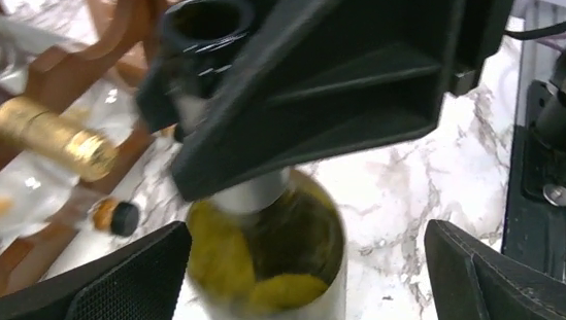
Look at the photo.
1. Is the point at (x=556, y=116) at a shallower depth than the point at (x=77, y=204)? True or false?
false
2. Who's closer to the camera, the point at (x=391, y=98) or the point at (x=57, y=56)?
the point at (x=391, y=98)
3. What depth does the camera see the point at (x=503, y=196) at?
about 0.448 meters
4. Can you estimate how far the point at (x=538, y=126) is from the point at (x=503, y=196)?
about 0.107 meters
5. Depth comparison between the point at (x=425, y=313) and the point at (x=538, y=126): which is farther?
the point at (x=538, y=126)
